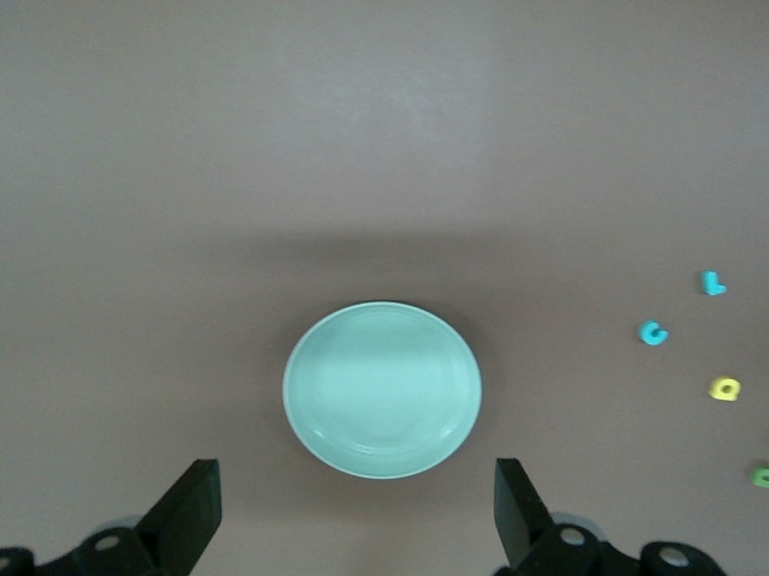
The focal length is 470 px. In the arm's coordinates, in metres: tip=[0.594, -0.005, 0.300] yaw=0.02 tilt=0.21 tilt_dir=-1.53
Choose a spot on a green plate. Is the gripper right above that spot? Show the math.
Green plate: at (382, 388)
Going straight down, the gripper lands at: (375, 263)
Error right in the image ≈ 0.004 m
Error up in the image ≈ -0.133 m
Image right, in the arm's axes = (cos(yaw), sin(yaw)) = (cos(0.02), sin(0.02)) = (1.000, 0.020)
Image up, in the arm's axes = (-sin(yaw), cos(yaw)) = (-0.020, 1.000)
Move = error right × image right + error up × image up = 0.004 × (1.000, 0.020) + (-0.133) × (-0.020, 1.000) = (0.007, -0.133) m
New position = tip + move = (0.594, -0.005) + (0.007, -0.133) = (0.601, -0.138) m
Distance to move = √(0.007² + (-0.133)²) = 0.133 m
Lined up (within 0.02 m)? 0.133 ≥ 0.02, so no
